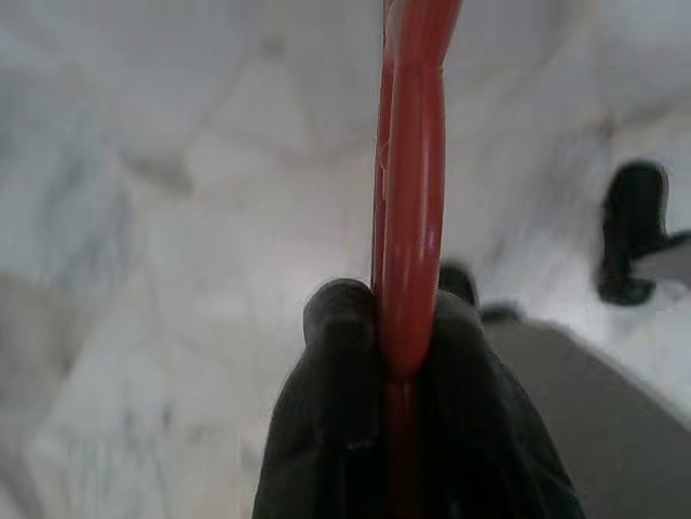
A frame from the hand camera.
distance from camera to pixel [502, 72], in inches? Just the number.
22.7

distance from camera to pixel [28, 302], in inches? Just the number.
29.7

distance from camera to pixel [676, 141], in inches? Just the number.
22.7

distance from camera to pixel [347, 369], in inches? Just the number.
2.5

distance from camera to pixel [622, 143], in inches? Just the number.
23.0

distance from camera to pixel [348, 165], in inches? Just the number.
24.6

